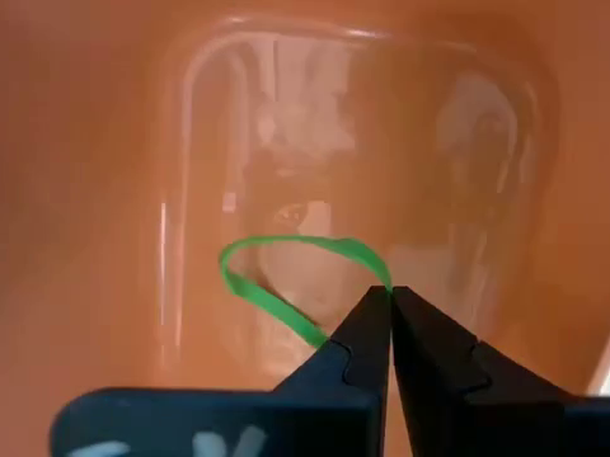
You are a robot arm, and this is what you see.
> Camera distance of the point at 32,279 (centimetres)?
10.5
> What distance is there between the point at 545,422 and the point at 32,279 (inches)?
4.4
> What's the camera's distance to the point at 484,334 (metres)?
0.134
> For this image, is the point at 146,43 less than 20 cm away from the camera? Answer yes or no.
yes
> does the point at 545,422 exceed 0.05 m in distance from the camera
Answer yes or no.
no
